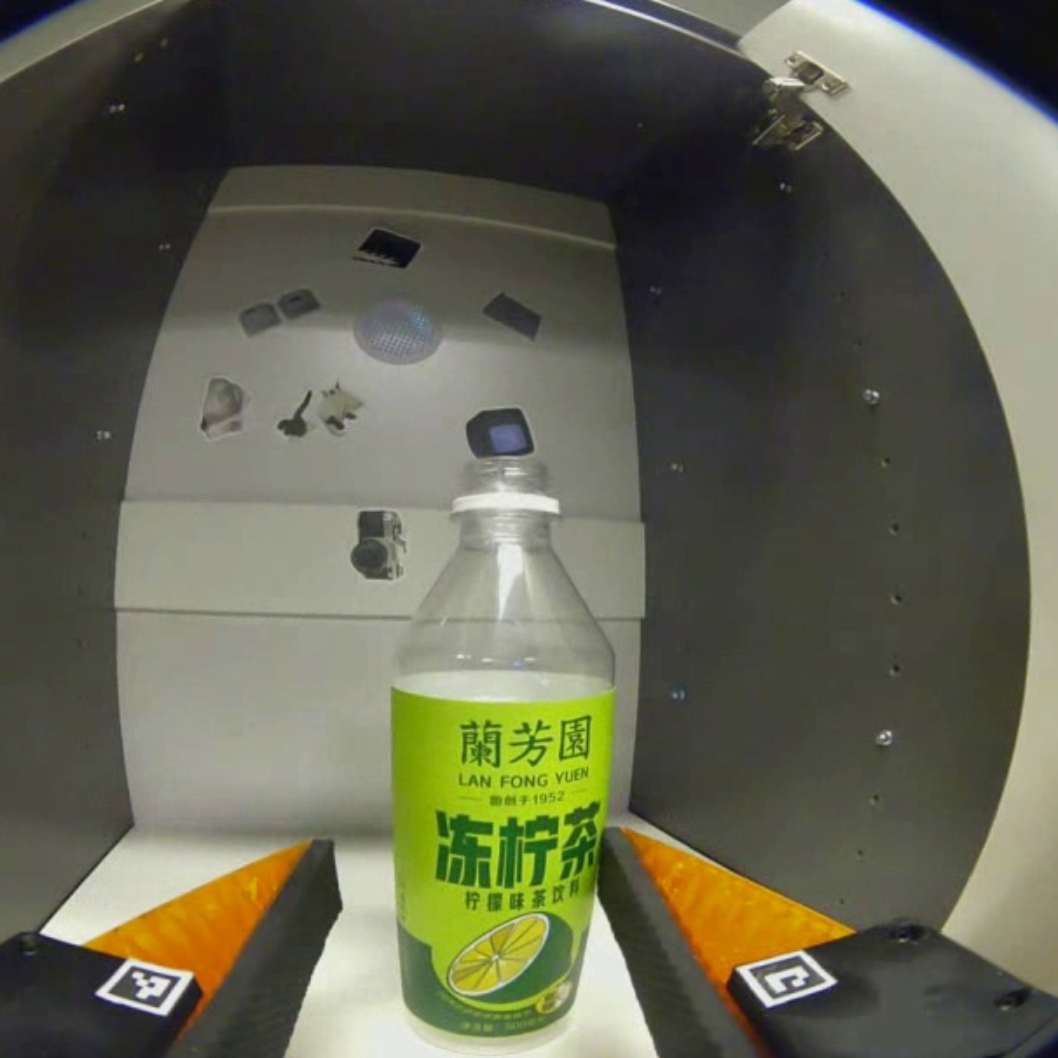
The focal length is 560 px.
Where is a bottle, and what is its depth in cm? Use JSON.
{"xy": [501, 693], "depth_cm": 11.7}
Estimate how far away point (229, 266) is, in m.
0.332
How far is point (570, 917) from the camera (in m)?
0.120
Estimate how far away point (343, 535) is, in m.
0.346
